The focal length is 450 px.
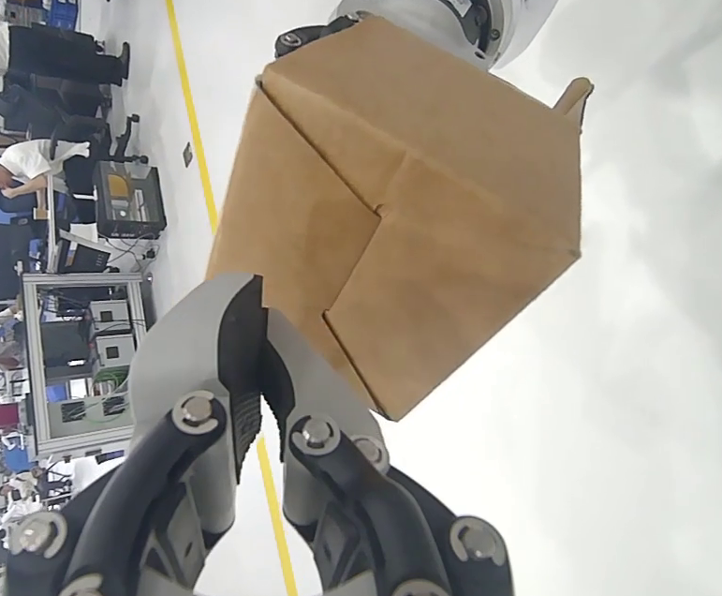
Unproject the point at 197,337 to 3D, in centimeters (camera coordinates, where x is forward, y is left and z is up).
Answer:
(10.0, 3.8, -0.9)

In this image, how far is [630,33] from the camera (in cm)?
42.1

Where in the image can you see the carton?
(421, 210)

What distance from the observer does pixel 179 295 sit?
8.938 feet

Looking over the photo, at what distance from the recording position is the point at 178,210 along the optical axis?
270.6 cm

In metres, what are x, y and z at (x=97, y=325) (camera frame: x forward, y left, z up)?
(2.799, 1.802, -0.186)

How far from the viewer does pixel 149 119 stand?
3.061m

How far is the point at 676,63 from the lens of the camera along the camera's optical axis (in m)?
0.401

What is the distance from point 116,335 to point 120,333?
29 millimetres

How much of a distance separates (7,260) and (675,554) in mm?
3421

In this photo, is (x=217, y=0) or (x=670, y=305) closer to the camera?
(x=670, y=305)

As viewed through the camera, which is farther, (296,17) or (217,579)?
(217,579)

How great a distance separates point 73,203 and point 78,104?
1318mm

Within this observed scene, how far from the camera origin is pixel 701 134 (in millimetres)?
393

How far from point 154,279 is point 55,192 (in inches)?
35.98

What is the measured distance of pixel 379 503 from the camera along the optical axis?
79 millimetres

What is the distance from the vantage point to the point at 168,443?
7.8 centimetres

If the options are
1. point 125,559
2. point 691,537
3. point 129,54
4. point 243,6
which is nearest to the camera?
point 125,559
